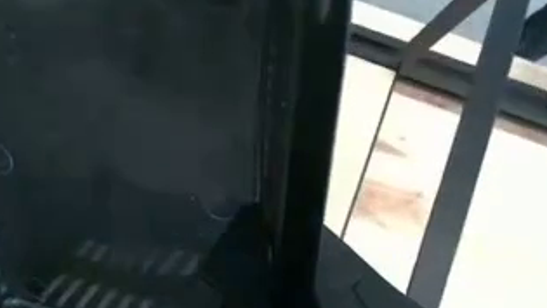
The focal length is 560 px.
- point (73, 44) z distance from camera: 14.7 cm
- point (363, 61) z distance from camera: 37.9 cm
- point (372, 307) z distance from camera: 6.8 cm
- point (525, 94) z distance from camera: 38.8 cm
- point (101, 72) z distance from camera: 15.1 cm
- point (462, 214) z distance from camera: 19.5 cm
